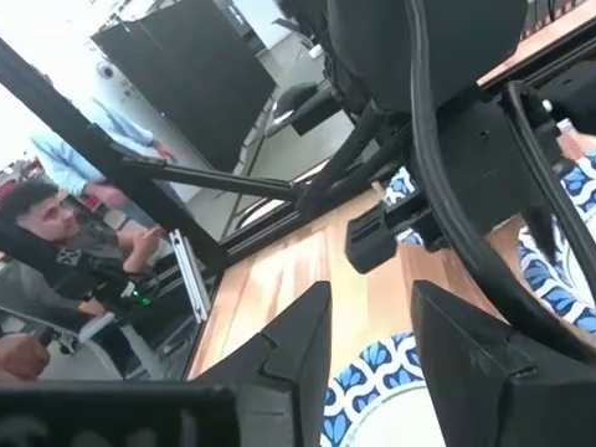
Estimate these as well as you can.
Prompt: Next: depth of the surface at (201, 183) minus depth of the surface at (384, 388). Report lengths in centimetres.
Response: 31

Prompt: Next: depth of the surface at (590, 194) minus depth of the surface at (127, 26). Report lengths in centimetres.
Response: -349

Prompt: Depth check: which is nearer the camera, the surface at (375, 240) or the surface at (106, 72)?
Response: surface at (375, 240)

